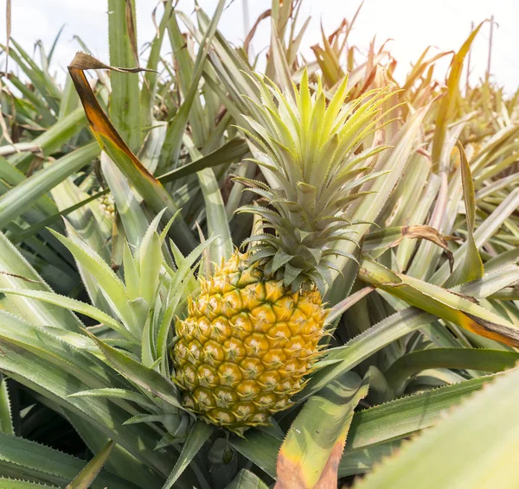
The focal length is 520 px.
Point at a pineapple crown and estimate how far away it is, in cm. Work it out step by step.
Location: (308, 175)
Edges: (294, 288), (320, 80)
Apparent span = sqrt((320 - 294)**2 + (288 - 80)**2) = 210 px
Actual span ~ 17.7 cm
Depth = focal length * actual span / apparent span = 520 * 17.7 / 210 = 43.8 cm
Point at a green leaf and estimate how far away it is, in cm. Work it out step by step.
Location: (124, 151)
Edges: (70, 65), (188, 250)
Apparent span = sqrt((188 - 70)**2 + (250 - 65)**2) = 219 px
Actual span ~ 24.1 cm
Depth = focal length * actual span / apparent span = 520 * 24.1 / 219 = 57.2 cm
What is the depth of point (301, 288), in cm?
45.5
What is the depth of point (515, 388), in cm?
21.5
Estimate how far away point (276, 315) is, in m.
0.43
